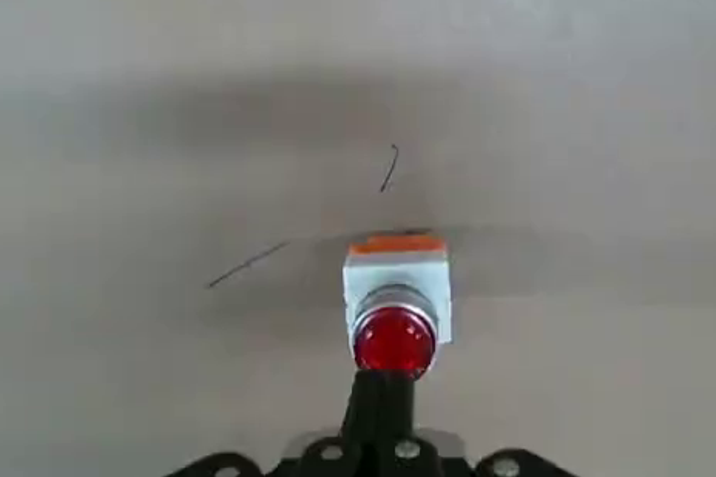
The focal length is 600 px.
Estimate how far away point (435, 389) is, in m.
0.27
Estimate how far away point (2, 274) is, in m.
0.26
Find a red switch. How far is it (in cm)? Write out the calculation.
Location: (395, 324)
Edges: (357, 333), (435, 347)
Apparent size = sqrt((435 - 357)^2 + (347 - 333)^2) = 79 px
Real size ≈ 2.4 cm
Distance = focal length * real size / apparent size = 600 * 2.4 / 79 = 18.2 cm
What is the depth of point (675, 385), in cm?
26.9
